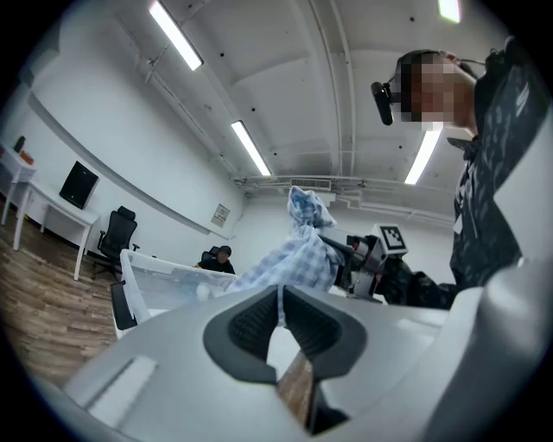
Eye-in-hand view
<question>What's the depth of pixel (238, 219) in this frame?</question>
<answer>The depth is 3.92 meters.</answer>
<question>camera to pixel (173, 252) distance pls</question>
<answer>About 2.35 meters from the camera.</answer>
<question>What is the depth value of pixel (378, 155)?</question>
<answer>The camera is 2.08 meters from pixel (378, 155).</answer>
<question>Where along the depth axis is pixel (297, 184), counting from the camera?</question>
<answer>2.74 meters from the camera.</answer>
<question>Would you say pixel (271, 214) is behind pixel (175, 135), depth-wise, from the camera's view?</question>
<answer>yes</answer>
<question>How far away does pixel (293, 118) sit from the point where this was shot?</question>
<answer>Roughly 1.91 meters from the viewpoint.</answer>
